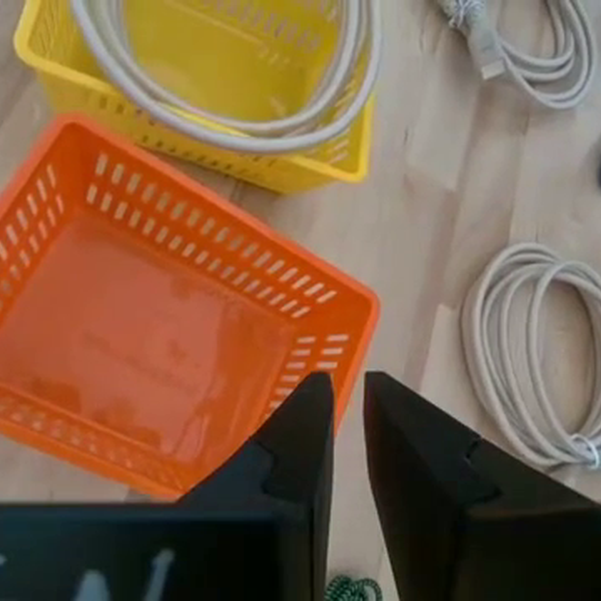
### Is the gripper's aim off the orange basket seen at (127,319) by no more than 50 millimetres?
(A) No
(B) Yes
(A) No

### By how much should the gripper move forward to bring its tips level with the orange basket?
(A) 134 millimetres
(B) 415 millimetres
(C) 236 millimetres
(A) 134 millimetres

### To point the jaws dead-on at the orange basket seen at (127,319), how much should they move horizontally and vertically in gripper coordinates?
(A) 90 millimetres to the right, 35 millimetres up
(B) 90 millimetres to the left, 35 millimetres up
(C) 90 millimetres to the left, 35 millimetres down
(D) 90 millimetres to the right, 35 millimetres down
(C) 90 millimetres to the left, 35 millimetres down

